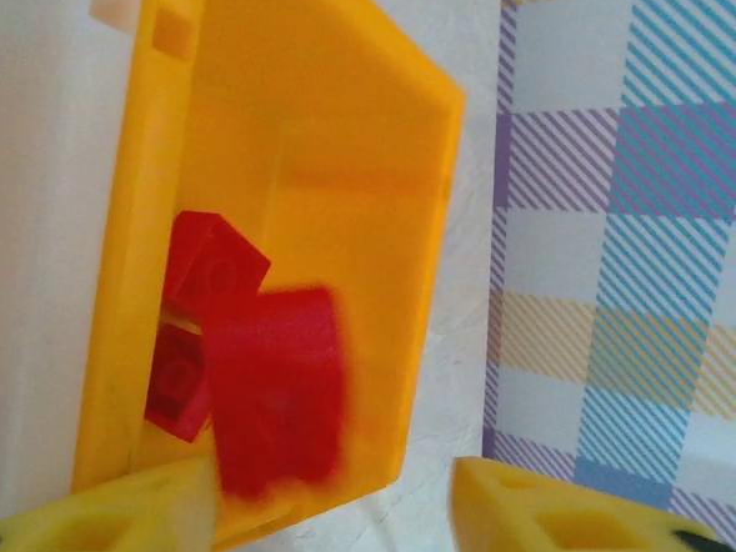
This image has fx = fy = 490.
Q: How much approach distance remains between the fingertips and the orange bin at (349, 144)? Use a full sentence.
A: The gripper's remaining advance to be level with the orange bin at (349, 144) is 4.6 inches.
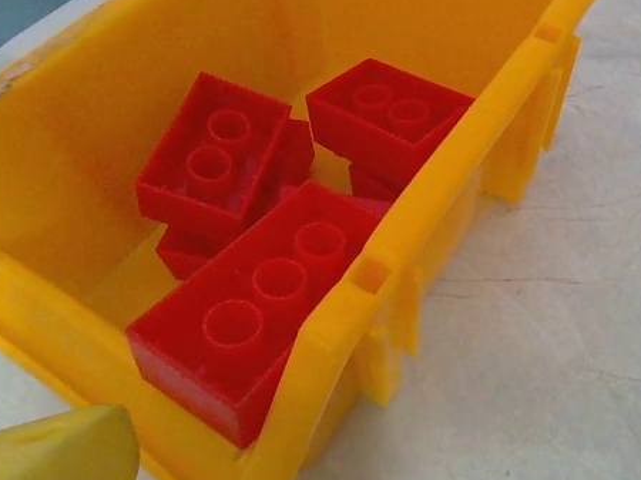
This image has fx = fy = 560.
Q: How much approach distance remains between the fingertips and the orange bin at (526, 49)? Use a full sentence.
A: The gripper's remaining advance to be level with the orange bin at (526, 49) is 3.4 inches.
